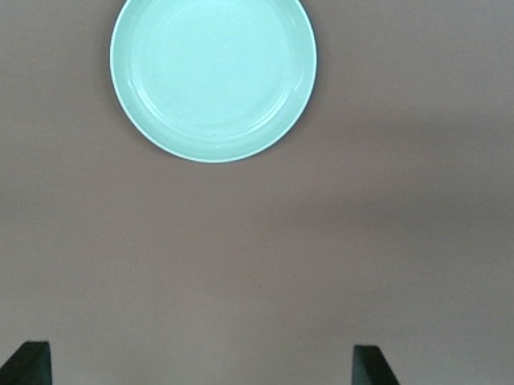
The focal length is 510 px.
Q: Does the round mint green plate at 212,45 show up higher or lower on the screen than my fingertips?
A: higher
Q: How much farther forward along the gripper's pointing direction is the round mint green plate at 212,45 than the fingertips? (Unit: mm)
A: 363
